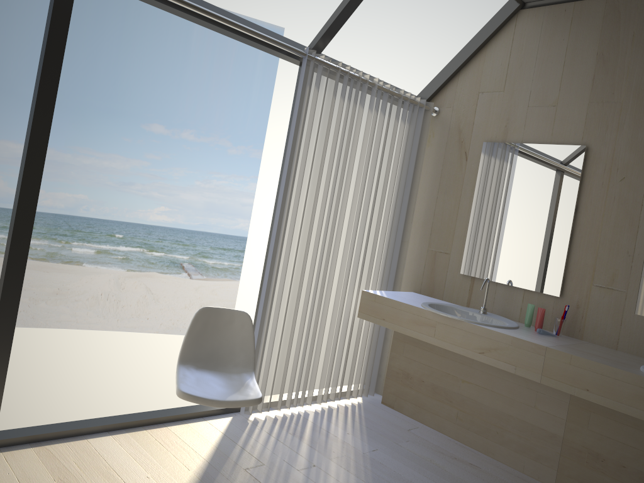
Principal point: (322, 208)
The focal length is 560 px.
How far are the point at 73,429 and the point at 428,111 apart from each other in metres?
2.86

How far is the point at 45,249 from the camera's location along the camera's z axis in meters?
11.9

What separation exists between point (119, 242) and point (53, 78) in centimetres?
1090

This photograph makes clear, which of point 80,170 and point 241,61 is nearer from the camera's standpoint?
point 80,170

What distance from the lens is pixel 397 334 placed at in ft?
12.4

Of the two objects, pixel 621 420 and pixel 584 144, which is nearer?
pixel 621 420

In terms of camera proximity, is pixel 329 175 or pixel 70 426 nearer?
pixel 70 426

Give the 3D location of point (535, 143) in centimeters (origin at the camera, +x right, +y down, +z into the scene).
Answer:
(130, -40, 339)

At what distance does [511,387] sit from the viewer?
3157 millimetres

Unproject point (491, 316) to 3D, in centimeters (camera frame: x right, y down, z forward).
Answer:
(100, 64, 329)

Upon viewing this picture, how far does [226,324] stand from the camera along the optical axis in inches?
107

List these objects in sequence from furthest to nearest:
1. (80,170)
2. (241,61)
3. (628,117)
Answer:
(241,61) > (80,170) > (628,117)

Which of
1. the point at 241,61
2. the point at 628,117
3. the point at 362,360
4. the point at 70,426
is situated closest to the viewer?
the point at 70,426

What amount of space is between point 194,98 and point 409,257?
10270 mm

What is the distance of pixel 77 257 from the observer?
12.2 m

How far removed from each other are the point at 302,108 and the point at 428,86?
49.5 inches

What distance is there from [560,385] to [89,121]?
38.2ft

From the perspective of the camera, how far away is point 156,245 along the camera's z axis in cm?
1297

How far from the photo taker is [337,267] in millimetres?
3479

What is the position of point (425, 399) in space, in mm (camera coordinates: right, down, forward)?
(660, 1222, 3552)

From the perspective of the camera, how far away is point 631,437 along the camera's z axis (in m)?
2.70

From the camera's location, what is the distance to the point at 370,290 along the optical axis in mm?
3553

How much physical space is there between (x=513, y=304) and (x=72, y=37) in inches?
448
